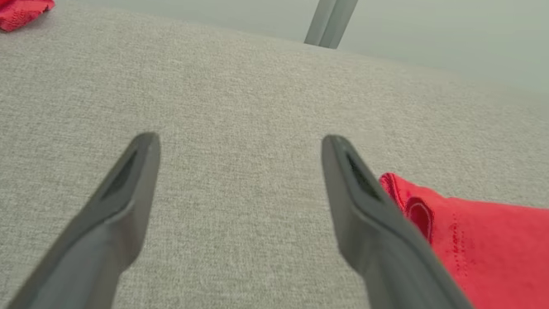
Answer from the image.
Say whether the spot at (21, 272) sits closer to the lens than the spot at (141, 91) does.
yes
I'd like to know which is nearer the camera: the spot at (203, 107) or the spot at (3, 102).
Should be the spot at (3, 102).
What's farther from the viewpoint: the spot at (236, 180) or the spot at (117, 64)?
That's the spot at (117, 64).
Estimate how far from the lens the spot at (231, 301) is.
Estimated at 185 mm.
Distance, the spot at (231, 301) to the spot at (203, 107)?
roughly 142 mm
